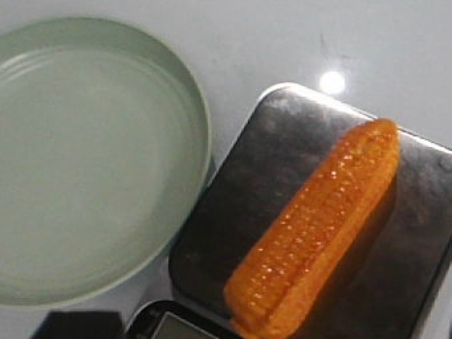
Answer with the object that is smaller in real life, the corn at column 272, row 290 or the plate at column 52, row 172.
The corn
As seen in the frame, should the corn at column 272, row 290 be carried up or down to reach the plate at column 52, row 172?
Up
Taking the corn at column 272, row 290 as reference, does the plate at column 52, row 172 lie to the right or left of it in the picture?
Left
